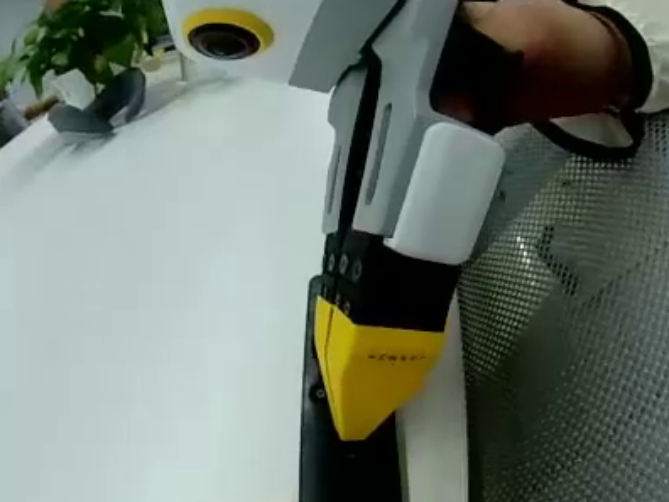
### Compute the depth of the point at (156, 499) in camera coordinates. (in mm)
Depth: 108 mm.

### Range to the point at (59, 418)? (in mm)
I'd estimate 132 mm.

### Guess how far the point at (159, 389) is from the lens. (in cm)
That's 14.8 cm.

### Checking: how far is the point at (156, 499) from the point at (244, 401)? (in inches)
Approximately 2.4 in.

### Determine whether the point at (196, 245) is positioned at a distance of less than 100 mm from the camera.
nope

